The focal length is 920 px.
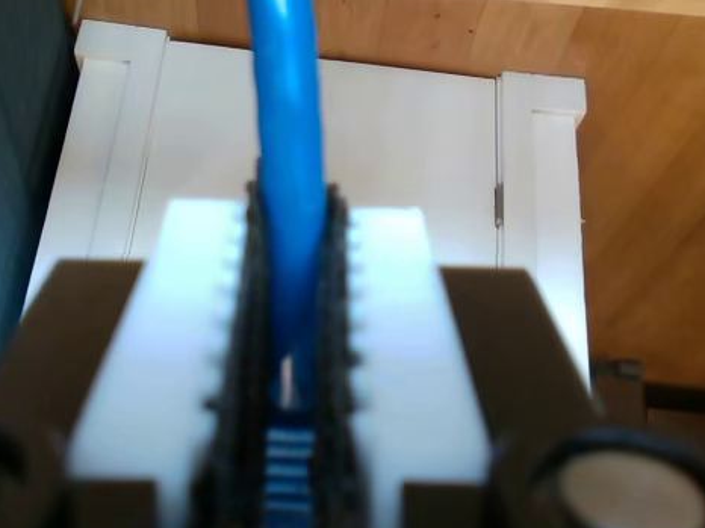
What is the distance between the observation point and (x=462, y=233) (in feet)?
6.600

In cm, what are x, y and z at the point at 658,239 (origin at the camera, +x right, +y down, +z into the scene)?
(91.0, -7.3, 279.3)

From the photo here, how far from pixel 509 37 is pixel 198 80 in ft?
2.244

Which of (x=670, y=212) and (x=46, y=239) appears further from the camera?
(x=670, y=212)

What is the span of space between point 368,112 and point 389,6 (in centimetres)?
26.1

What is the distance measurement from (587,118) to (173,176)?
999 mm

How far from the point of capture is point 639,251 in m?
2.881

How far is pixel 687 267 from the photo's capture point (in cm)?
295.1

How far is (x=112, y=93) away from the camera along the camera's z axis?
1.982 metres

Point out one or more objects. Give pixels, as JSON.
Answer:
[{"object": "thin bright blue ethernet cable", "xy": [277, 47]}]

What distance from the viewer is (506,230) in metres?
2.033

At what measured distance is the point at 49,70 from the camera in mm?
1773

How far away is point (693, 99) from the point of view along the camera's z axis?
2130 millimetres

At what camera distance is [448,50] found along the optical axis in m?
2.022

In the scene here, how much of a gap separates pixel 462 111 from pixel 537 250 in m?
0.359

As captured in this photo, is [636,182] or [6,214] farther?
[636,182]

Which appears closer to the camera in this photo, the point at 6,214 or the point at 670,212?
the point at 6,214

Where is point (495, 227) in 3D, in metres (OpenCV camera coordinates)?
(0.314, -0.080, 2.035)
